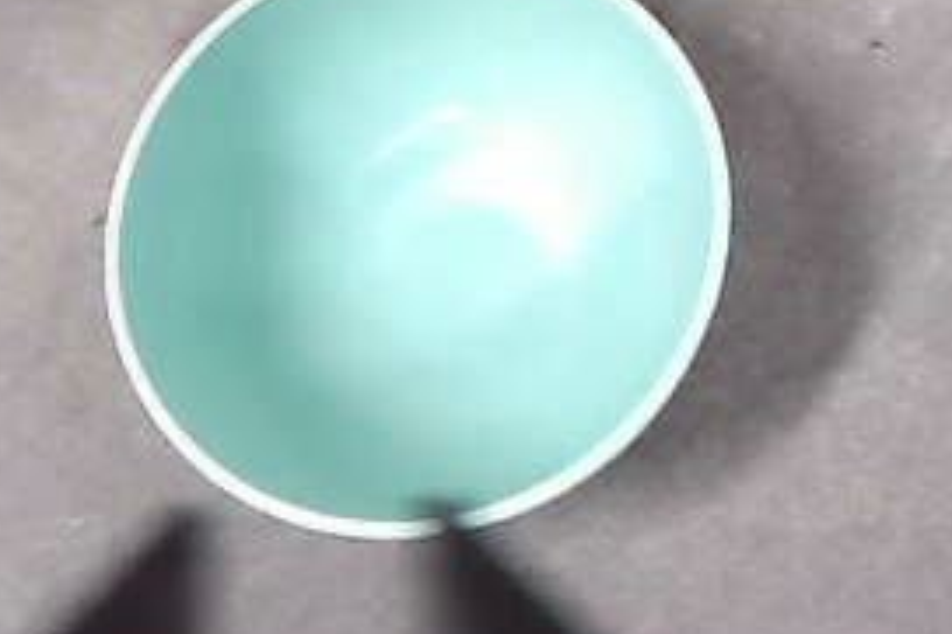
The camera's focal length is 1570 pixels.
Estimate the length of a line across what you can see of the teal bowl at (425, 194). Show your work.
True span ≈ 12.0 cm
Edges: (110, 236), (726, 236)
Apparent span = 726 − 110 = 616 px
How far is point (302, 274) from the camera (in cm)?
34.6
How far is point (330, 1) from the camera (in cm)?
32.4
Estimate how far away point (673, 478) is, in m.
0.318
